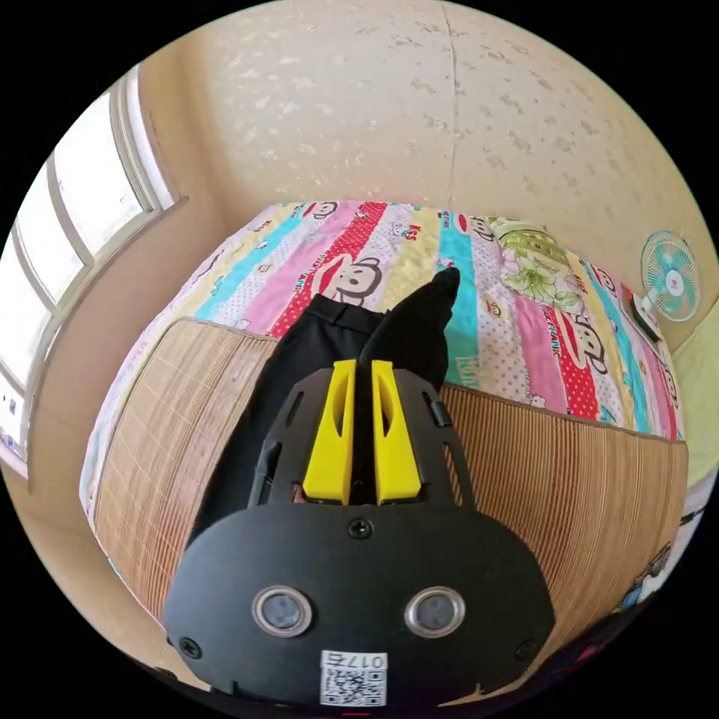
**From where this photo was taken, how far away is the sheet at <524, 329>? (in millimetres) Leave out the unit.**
408

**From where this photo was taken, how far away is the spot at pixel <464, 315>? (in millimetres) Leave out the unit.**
435

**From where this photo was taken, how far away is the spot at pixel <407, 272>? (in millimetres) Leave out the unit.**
524

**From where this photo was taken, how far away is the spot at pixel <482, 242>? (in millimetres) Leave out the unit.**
592

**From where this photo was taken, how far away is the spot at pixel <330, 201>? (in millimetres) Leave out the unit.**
843

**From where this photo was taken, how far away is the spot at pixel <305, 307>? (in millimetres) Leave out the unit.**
483

